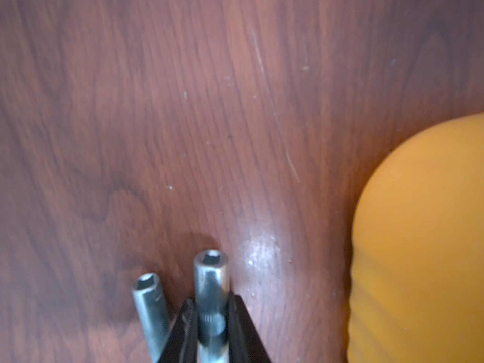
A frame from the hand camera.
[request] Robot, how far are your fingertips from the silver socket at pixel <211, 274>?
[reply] about 0.9 in
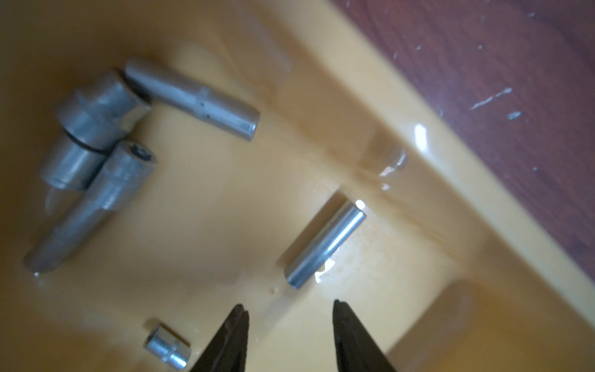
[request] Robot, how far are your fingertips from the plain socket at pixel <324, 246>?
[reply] about 1.2 in
